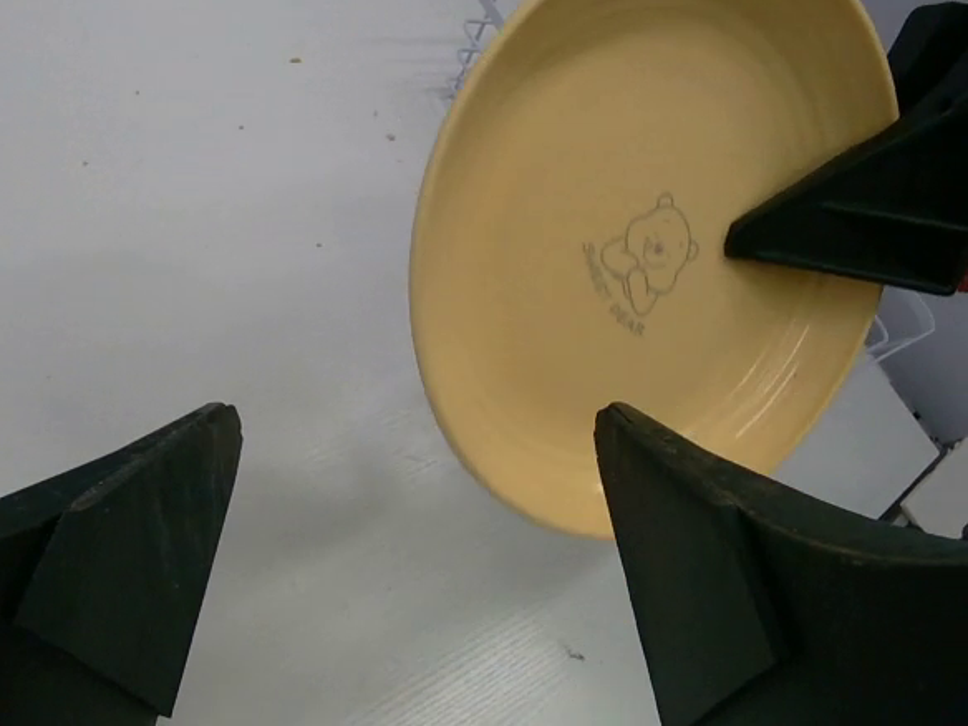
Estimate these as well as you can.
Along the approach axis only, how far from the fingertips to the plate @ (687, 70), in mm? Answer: 121
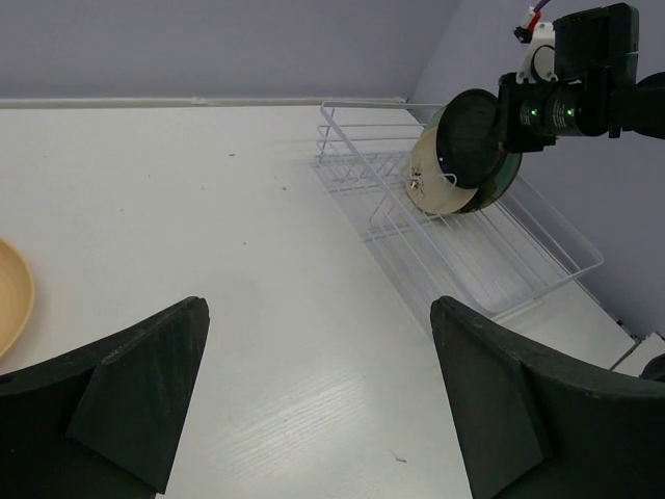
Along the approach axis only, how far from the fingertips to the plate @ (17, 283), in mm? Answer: 142
